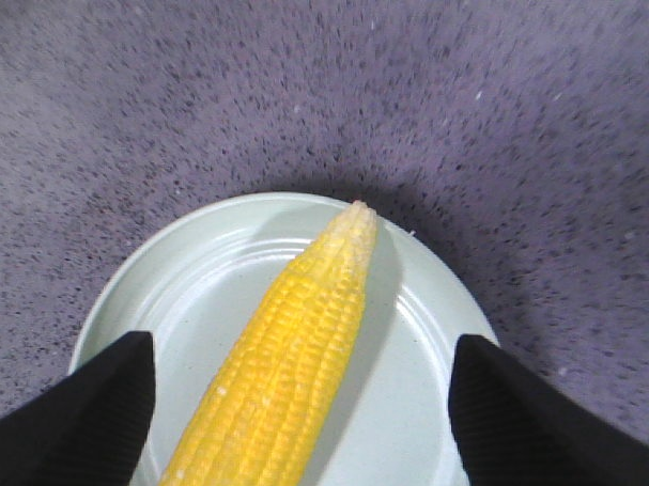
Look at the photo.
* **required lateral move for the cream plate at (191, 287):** Left
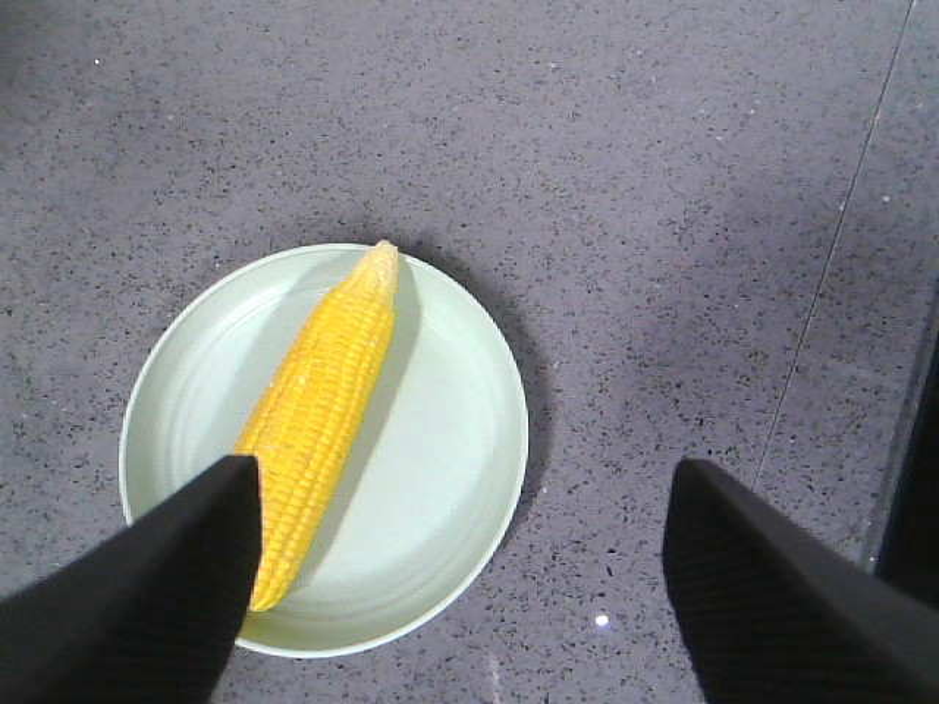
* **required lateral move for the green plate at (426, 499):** Left
